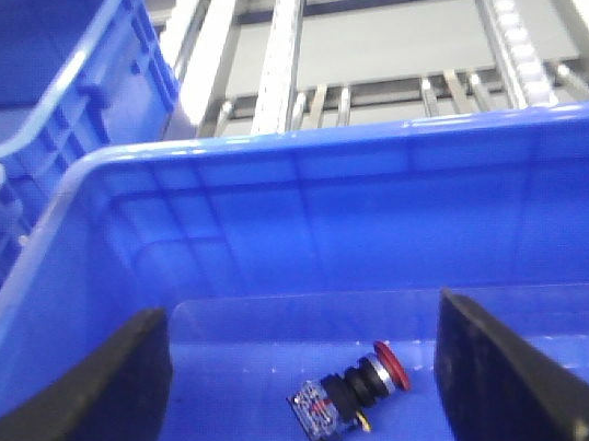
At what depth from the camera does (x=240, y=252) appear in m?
0.400

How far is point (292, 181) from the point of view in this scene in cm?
34.2

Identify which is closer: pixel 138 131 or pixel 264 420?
pixel 264 420

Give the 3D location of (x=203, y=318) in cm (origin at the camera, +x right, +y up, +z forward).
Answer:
(-7.4, -8.0, 44.2)

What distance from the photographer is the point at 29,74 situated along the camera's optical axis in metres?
0.679

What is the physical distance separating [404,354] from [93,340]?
213mm

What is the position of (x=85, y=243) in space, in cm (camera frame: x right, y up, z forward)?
(-13.0, -1.4, 33.7)

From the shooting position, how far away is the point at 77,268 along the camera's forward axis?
32.7cm

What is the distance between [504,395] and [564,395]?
0.010m

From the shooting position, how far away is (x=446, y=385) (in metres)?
0.112

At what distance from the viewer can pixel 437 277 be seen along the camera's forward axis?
0.411m

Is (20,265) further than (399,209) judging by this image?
No

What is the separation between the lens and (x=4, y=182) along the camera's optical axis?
0.350 metres

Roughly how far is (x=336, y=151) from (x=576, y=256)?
19.5 cm

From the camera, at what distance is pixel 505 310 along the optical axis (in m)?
0.404

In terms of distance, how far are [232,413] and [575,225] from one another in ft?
0.874

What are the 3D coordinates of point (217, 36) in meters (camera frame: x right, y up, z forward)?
(-0.107, 0.254, 0.734)

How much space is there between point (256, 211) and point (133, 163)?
86 mm

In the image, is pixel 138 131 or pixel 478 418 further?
pixel 138 131

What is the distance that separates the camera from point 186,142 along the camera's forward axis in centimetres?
33.8

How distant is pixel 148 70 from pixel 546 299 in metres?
0.447

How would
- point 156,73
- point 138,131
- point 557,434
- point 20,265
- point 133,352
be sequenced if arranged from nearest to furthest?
point 557,434
point 133,352
point 20,265
point 138,131
point 156,73

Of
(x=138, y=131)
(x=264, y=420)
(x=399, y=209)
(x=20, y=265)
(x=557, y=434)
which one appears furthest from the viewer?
(x=138, y=131)
